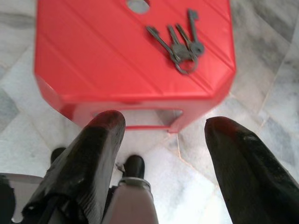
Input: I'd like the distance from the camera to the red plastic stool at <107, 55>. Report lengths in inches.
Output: Roughly 9.5 inches.
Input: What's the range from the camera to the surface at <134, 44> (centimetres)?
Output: Roughly 24.7 centimetres.
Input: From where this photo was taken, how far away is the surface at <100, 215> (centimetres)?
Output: Roughly 6.7 centimetres.
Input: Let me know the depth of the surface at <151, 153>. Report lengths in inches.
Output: Roughly 26.1 inches.
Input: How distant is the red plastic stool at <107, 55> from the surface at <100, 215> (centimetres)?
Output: Roughly 20.9 centimetres.
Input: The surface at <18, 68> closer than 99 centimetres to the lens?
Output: Yep.
